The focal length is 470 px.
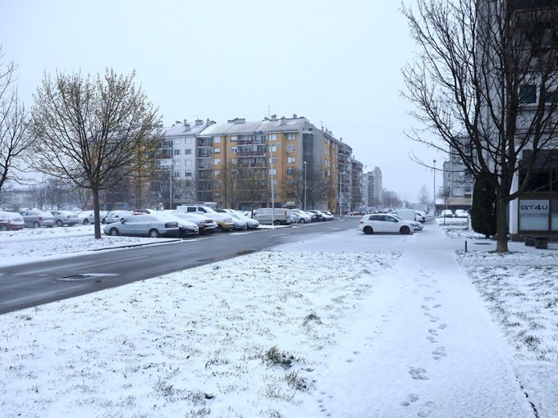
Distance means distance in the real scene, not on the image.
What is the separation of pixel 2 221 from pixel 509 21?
36.1 metres

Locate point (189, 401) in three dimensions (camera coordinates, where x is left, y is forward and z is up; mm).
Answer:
(781, 4046, -1671)

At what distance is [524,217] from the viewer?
23.9 metres

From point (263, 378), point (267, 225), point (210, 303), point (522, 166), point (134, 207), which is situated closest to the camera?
point (263, 378)

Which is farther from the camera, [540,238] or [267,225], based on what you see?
[267,225]

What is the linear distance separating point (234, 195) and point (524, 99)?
4982 cm

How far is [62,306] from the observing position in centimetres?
786

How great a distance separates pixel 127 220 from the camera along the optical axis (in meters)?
28.6

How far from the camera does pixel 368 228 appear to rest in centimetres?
3118

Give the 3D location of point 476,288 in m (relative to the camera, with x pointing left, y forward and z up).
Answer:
(-4.22, 10.03, -1.71)

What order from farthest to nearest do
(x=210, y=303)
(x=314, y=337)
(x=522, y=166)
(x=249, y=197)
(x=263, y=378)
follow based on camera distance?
(x=249, y=197) > (x=522, y=166) > (x=210, y=303) > (x=314, y=337) > (x=263, y=378)

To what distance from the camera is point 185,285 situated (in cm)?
972

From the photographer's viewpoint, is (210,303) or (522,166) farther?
(522,166)

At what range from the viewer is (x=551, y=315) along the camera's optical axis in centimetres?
721

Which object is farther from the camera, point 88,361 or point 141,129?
point 141,129

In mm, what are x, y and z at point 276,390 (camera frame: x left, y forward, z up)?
(20, 4328, -1685)

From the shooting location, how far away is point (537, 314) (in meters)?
7.37

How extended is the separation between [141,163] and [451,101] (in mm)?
15302

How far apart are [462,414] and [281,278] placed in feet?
23.1

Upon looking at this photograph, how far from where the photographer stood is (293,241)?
80.1 ft

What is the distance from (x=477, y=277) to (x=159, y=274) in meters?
8.15

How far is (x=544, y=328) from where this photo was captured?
6.55 meters

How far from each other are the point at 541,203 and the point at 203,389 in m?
24.1
